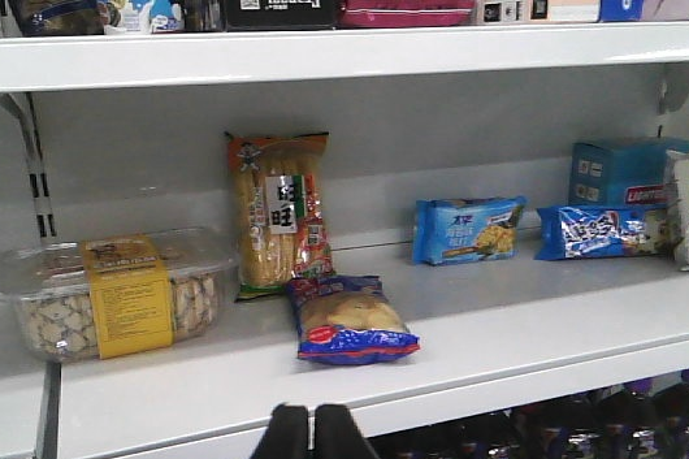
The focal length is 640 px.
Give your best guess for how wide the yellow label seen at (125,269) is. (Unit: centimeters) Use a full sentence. The real width of the yellow label seen at (125,269) is roughly 7.4 centimeters.
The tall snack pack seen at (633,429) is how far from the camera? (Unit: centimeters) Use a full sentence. Seen from the camera, the tall snack pack seen at (633,429) lies at a depth of 81.6 centimeters.
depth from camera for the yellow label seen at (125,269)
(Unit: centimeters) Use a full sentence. The depth of the yellow label seen at (125,269) is 62.9 centimeters.
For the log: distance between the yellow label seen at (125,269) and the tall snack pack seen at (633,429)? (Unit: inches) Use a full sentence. distance from the yellow label seen at (125,269) to the tall snack pack seen at (633,429) is roughly 25.5 inches
